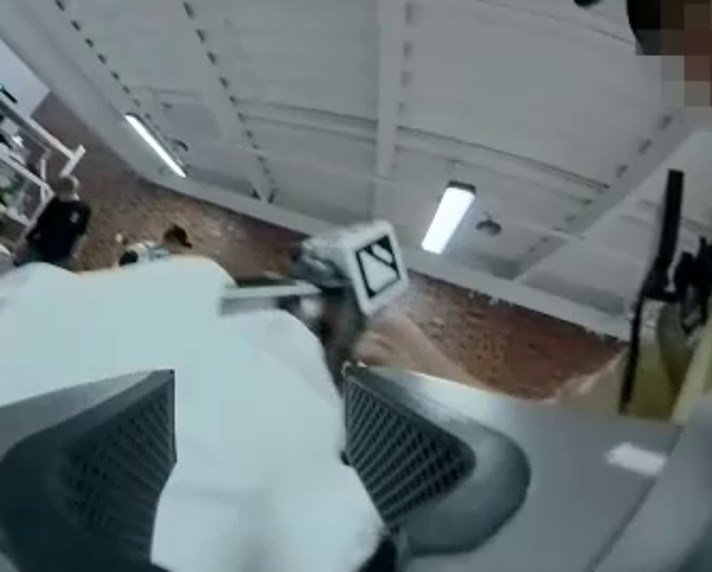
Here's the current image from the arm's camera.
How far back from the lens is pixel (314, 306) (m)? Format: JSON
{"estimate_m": 0.32}
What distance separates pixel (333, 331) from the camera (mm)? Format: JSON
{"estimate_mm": 326}
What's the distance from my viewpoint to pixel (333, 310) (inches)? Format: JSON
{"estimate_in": 13}
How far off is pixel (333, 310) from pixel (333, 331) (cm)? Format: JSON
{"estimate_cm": 2}
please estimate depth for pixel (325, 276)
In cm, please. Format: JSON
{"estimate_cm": 32}
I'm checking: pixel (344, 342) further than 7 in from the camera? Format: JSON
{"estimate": true}
